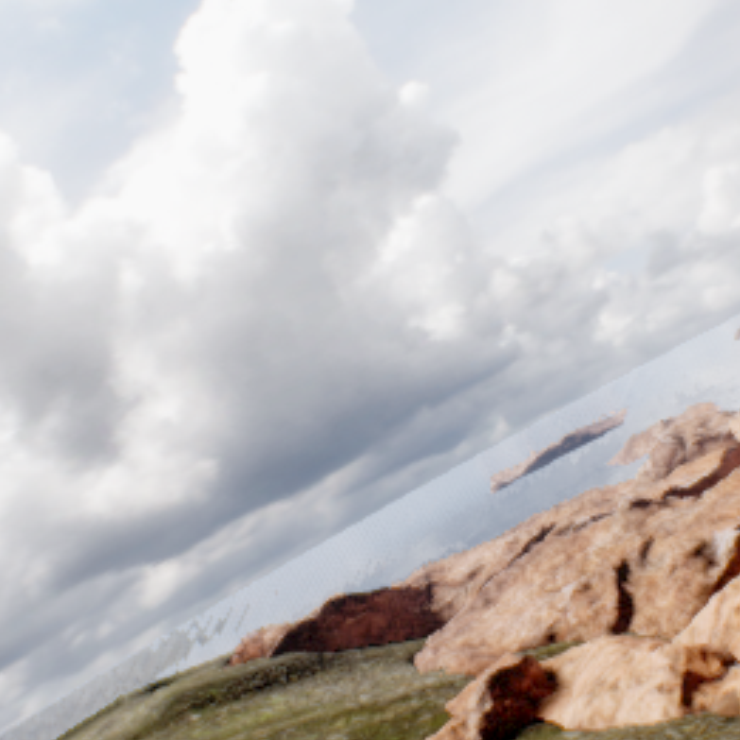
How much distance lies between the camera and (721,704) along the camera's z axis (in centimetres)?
4016

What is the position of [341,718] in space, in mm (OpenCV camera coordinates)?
(-1641, 23658, 60617)

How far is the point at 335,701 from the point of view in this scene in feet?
226

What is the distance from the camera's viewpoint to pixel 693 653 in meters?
43.7

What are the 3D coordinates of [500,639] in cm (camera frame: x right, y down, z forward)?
(1111, 2270, 7423)

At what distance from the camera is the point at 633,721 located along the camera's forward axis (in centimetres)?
4271

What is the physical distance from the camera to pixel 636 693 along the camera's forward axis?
4438 centimetres

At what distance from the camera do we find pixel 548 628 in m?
71.6

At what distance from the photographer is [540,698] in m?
53.6

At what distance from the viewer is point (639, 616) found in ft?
220

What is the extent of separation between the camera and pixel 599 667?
5009 centimetres

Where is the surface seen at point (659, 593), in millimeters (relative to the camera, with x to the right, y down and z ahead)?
(22352, 17449, 67633)
